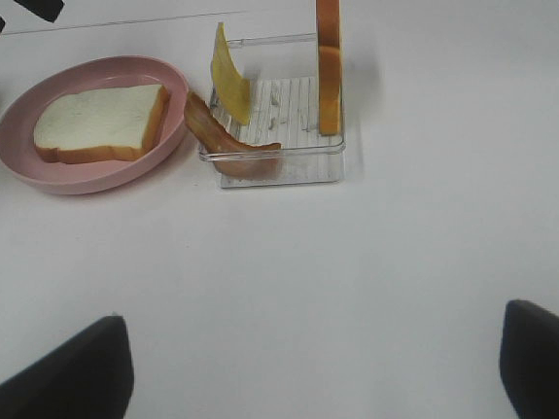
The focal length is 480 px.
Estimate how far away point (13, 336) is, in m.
0.393
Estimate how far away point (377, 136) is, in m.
0.498
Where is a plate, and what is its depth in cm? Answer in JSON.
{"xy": [115, 72], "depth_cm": 58.9}
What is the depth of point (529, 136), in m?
0.477
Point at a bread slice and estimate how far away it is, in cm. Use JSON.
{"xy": [95, 125], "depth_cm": 50.8}
